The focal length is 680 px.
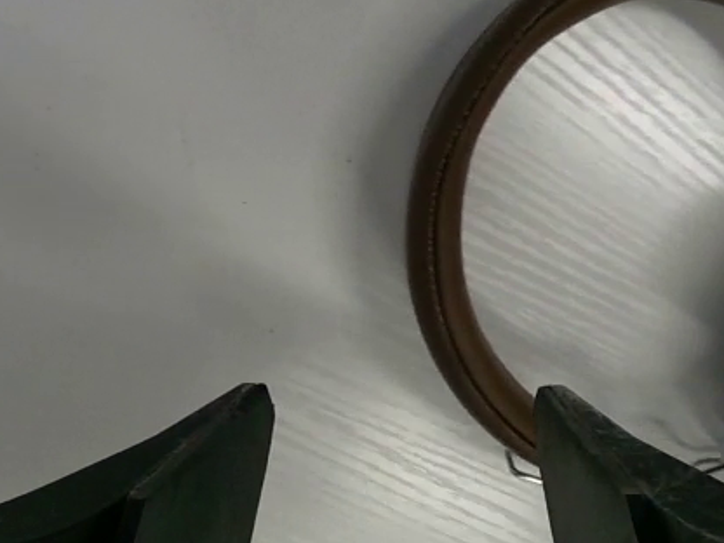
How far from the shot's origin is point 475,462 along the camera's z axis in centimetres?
21.7

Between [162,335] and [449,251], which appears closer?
[449,251]

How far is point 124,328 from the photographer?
196 millimetres

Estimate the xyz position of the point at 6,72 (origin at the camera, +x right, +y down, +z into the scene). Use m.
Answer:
(-0.087, -0.048, 0.179)

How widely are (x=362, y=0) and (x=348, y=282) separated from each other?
0.247 feet

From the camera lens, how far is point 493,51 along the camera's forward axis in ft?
0.54

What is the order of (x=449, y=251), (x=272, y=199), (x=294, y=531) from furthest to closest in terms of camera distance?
(x=294, y=531)
(x=272, y=199)
(x=449, y=251)

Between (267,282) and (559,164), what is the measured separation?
91 mm

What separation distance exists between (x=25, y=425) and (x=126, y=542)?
0.445 ft

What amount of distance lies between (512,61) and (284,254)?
8.0 cm

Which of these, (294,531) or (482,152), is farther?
(294,531)

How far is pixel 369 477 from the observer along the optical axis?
0.704ft

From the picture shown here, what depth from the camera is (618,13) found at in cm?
18.7

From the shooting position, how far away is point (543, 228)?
7.87 inches

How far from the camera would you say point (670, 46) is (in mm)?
190

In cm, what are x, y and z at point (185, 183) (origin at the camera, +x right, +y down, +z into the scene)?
(-4.7, -2.3, 18.8)

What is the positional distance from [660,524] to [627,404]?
15.8 cm

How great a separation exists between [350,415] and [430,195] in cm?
7.8

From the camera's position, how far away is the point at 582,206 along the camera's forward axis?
0.20 meters

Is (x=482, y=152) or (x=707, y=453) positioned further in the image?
(x=707, y=453)

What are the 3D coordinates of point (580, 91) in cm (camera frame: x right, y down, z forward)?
(6.2, -5.1, 19.1)

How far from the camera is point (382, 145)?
0.625ft

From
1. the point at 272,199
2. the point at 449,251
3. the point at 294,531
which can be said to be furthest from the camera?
the point at 294,531
